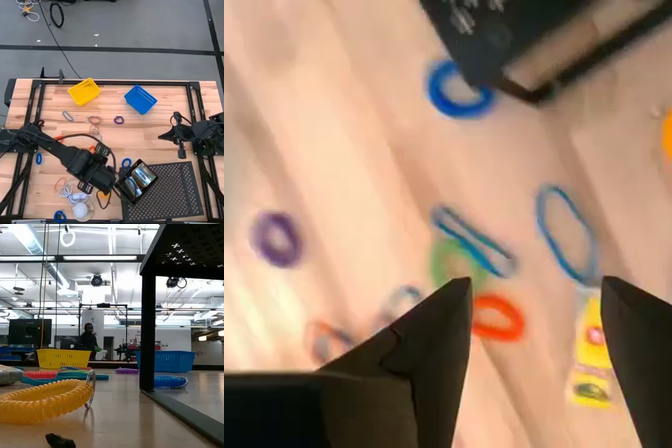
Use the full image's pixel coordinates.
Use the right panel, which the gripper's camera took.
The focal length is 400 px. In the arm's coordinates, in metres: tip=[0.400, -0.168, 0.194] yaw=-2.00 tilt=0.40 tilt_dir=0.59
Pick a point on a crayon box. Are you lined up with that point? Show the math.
Crayon box: pixel (590, 363)
Where the gripper would land: (610, 217)
Error right in the picture ≈ -0.009 m
Error up in the picture ≈ -0.110 m
Picture right, in the arm's axes = (cos(yaw), sin(yaw)) = (cos(-2.00), sin(-2.00)) = (-0.416, -0.909)
Picture up, in the arm's axes = (-sin(yaw), cos(yaw)) = (0.909, -0.416)
Move = error right × picture right + error up × picture up = -0.009 × (-0.416, -0.909) + (-0.110) × (0.909, -0.416) = (-0.096, 0.054) m
Goal = tip + move = (0.400, -0.168) + (-0.096, 0.054) = (0.304, -0.114) m
Distance to move = √((-0.096)² + 0.054²) = 0.110 m
Lined up (within 0.02 m)? 0.110 ≥ 0.02, so no
